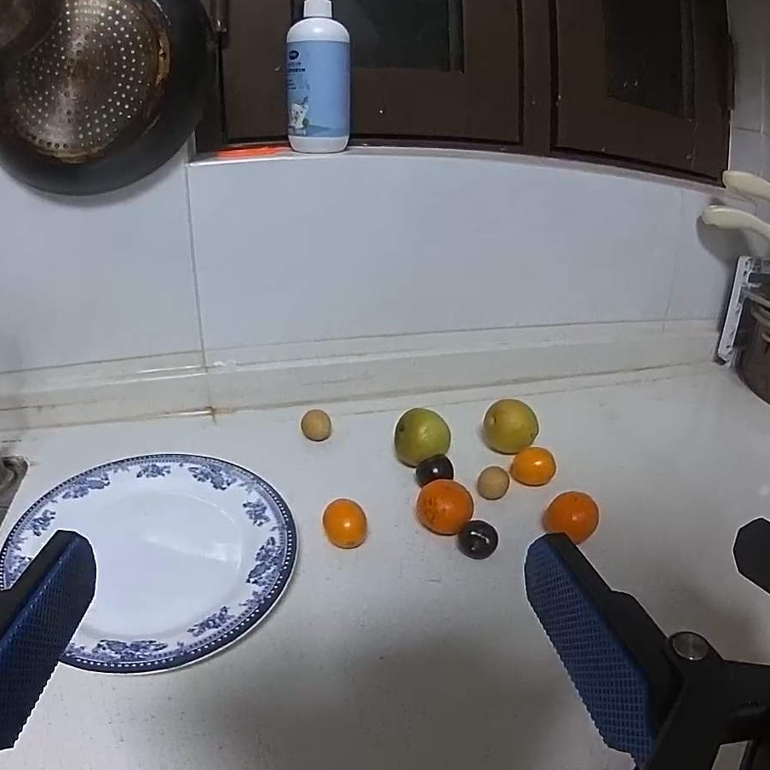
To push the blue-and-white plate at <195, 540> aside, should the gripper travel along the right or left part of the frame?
left
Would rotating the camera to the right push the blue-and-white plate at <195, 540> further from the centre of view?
yes
